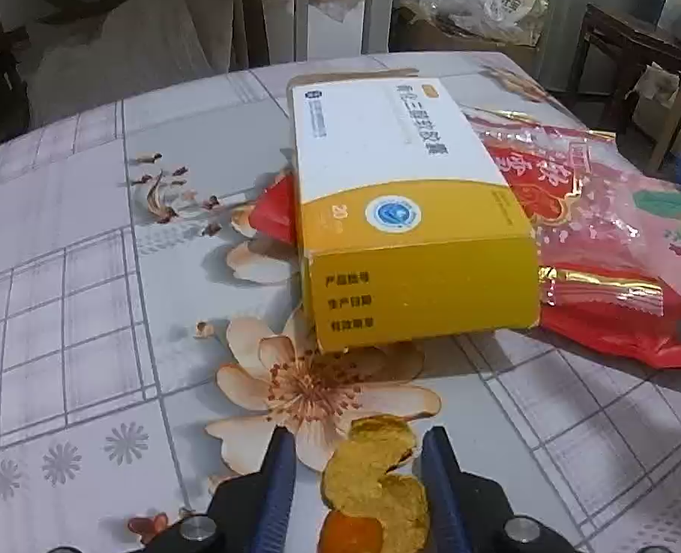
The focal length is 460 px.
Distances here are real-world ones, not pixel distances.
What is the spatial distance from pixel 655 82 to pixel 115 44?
1396 millimetres

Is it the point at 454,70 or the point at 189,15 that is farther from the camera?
the point at 189,15

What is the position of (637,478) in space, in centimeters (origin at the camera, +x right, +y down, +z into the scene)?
(9.9, 6.4, 11.8)

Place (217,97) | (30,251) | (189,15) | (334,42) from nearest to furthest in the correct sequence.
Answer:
(30,251)
(217,97)
(189,15)
(334,42)

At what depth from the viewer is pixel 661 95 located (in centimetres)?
102.2

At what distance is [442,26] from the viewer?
1206mm

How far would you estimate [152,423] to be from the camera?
131 millimetres

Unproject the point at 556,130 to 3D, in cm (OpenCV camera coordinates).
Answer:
(12.5, -8.9, 24.1)

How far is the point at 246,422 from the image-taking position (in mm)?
133

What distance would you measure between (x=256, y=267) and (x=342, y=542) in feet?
0.368

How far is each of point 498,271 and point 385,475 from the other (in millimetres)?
68

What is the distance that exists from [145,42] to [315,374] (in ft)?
3.505

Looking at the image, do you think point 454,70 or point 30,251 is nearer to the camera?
point 30,251

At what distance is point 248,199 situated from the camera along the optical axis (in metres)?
0.214

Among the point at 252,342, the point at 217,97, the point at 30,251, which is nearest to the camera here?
the point at 252,342

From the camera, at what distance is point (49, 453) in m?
0.121

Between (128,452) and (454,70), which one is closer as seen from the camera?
(128,452)

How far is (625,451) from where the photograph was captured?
12.6cm

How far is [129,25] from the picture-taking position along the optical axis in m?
0.882

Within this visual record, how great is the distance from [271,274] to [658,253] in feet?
0.561

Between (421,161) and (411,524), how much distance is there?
0.116 metres

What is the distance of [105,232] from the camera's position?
0.650ft

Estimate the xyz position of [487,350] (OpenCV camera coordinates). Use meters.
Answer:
(0.052, 0.025, 0.155)
